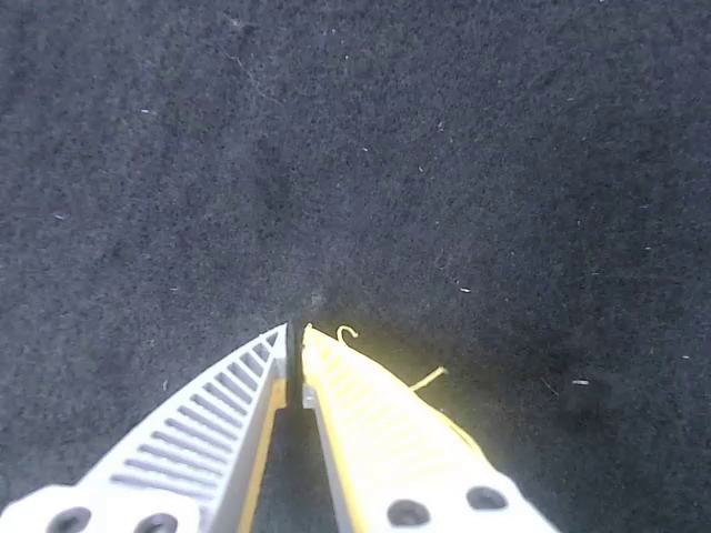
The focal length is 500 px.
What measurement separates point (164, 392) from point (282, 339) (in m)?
0.036

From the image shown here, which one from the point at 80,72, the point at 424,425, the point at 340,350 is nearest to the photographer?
the point at 424,425

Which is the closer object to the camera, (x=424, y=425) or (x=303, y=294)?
(x=424, y=425)

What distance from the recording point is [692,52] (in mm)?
143

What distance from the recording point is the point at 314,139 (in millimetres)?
135

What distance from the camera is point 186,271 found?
0.429 feet

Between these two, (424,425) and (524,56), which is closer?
(424,425)

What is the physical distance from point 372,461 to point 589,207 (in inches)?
3.87

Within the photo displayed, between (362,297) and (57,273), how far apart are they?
7.8 cm

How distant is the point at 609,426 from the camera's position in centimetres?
13.7

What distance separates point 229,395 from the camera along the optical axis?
9.4 centimetres

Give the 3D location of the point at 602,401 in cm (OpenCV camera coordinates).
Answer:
(7.0, 3.9, 13.7)

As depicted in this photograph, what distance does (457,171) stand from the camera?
13.7cm

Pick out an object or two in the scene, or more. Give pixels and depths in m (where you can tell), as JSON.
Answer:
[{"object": "short yellow thread", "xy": [428, 381]}, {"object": "desk", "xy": [444, 167], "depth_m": 0.136}]

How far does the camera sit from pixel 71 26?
5.20 inches

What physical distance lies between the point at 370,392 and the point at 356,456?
1.7cm

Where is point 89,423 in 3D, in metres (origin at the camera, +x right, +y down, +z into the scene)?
(-0.064, 0.042, 0.128)

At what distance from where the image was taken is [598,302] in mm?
138
